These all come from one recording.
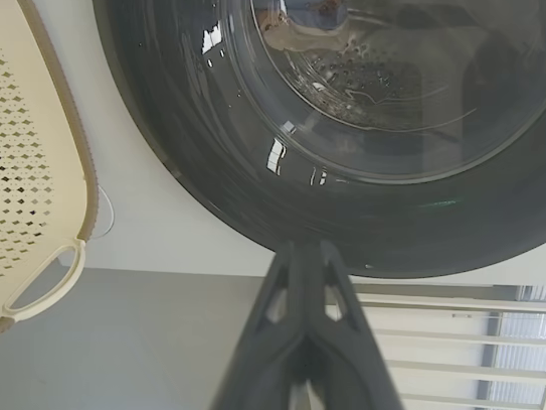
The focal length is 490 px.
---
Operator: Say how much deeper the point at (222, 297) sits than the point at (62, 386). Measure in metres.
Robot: About 0.600 metres
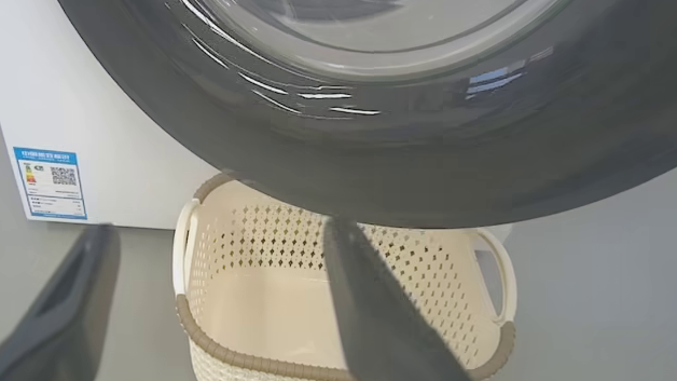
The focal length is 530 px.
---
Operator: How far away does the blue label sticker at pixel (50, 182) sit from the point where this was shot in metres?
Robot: About 0.527 metres
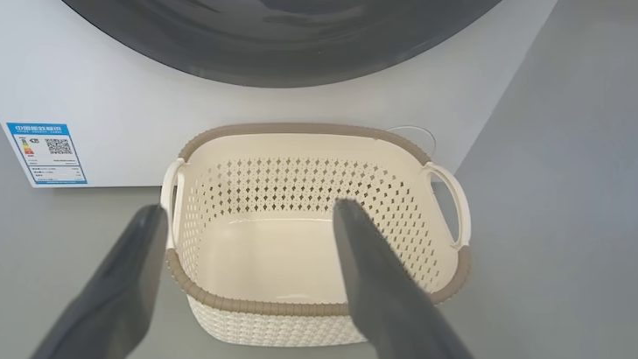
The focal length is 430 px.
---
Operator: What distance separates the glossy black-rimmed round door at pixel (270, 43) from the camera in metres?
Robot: About 0.358 metres
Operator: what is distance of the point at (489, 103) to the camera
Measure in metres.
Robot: About 0.516 metres
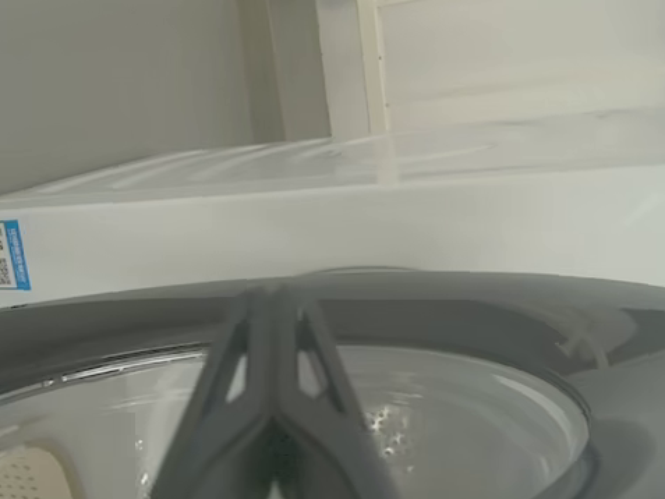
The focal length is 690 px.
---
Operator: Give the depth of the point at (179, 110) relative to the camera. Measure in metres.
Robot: About 0.989 metres
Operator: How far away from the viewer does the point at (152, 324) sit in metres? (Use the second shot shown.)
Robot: About 0.530 metres
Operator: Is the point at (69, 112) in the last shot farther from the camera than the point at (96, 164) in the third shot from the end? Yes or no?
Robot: Yes
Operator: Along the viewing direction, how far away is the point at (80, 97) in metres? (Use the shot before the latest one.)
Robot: About 0.412 metres
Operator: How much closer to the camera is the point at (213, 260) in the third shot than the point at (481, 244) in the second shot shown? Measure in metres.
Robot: 0.175 metres
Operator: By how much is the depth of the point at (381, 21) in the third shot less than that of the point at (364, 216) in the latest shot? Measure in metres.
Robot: 0.106 metres
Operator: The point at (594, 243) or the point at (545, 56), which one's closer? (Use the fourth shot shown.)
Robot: The point at (594, 243)
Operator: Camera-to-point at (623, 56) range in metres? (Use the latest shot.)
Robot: About 1.090 metres
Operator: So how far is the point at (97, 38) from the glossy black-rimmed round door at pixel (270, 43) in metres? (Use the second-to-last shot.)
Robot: About 0.164 metres
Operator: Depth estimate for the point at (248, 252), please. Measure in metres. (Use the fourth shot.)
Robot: About 0.499 metres
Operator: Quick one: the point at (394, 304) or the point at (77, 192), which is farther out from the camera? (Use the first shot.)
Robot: The point at (394, 304)
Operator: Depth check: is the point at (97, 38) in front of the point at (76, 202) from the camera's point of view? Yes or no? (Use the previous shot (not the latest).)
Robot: Yes
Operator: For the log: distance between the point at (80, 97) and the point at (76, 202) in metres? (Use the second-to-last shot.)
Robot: About 0.173 metres
